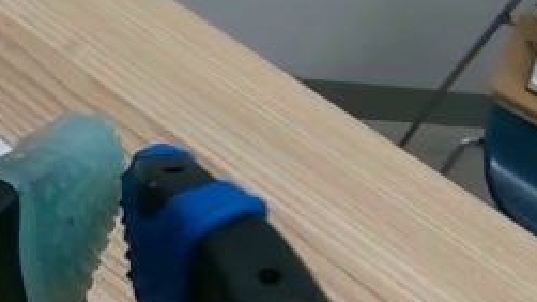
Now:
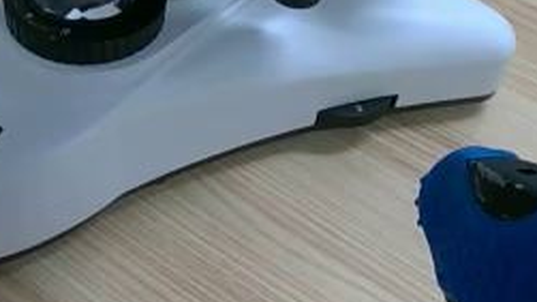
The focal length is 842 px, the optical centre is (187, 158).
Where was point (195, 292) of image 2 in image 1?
out of view
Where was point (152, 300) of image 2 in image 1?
out of view
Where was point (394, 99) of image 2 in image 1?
out of view
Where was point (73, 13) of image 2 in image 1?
out of view
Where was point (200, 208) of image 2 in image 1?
out of view
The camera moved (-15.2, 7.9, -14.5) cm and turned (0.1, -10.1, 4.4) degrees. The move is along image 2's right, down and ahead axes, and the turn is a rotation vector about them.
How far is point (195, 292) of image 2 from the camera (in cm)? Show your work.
Same point in image 1: out of view, so can't triangulate
Depth ≈ 34.4 cm
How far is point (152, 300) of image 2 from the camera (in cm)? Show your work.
Same point in image 1: out of view, so can't triangulate
Depth ≈ 33.9 cm
